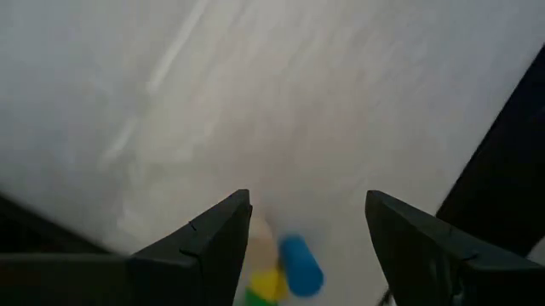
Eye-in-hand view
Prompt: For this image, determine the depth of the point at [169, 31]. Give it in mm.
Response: Maybe 244mm.

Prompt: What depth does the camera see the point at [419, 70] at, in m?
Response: The camera is 0.285m from the point at [419, 70].

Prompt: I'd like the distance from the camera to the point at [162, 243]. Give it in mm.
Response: Estimated at 66mm.

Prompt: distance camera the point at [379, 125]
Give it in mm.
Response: Around 284mm.

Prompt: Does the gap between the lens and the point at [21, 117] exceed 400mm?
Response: no

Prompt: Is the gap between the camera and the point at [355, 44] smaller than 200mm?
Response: no

